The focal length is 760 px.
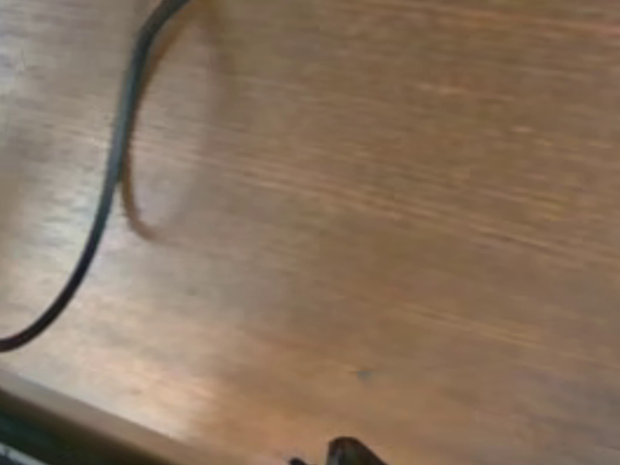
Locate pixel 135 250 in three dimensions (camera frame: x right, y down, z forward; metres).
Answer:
(-0.063, 0.006, 0.268)

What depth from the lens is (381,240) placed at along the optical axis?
0.230m

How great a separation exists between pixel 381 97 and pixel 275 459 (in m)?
0.150

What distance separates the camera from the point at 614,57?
186 millimetres

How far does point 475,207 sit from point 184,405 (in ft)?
0.472

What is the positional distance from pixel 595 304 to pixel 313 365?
8.9 cm

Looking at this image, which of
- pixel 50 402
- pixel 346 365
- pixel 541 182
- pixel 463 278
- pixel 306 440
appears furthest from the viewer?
pixel 50 402

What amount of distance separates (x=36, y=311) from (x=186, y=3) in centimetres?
15.6

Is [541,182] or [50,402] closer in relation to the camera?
[541,182]

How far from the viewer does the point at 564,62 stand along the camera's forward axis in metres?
0.189

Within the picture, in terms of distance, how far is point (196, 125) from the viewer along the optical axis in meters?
0.234

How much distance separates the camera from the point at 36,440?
335 mm

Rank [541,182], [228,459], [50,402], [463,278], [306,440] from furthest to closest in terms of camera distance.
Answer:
[50,402] > [228,459] > [306,440] > [463,278] > [541,182]

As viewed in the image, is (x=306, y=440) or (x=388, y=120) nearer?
(x=388, y=120)

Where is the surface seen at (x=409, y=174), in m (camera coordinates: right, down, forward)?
(0.026, -0.016, 0.217)

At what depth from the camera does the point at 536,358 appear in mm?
231

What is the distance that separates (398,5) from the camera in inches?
7.70

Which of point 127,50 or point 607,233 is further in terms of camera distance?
point 127,50

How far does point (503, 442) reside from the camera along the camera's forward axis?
25.0 centimetres

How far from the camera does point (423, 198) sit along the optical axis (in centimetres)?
21.9

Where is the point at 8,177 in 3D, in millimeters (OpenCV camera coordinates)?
(-114, -21, 275)

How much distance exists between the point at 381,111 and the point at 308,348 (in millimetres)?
89

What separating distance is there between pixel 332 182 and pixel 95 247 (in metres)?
0.097
